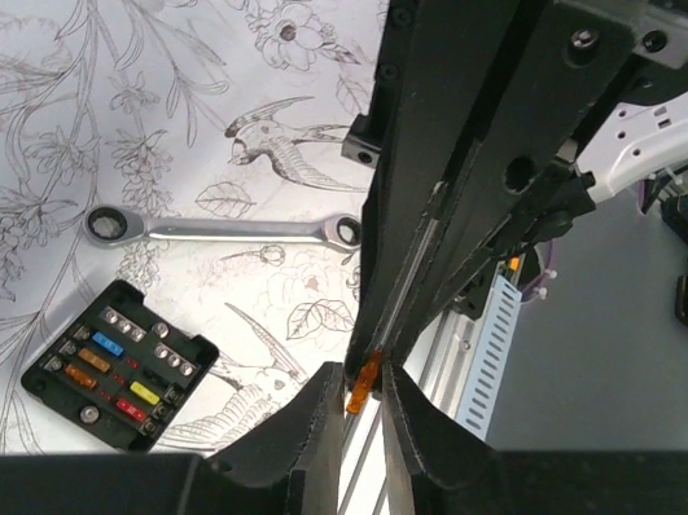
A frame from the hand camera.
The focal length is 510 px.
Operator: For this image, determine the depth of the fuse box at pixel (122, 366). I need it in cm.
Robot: 32.7 cm or so.
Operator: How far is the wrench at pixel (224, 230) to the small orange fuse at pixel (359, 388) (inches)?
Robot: Close to 11.5 in.
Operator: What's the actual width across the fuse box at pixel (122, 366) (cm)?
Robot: I'd say 8.6 cm.
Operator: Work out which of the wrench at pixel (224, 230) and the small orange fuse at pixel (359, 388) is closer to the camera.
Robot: The small orange fuse, by the look of it.
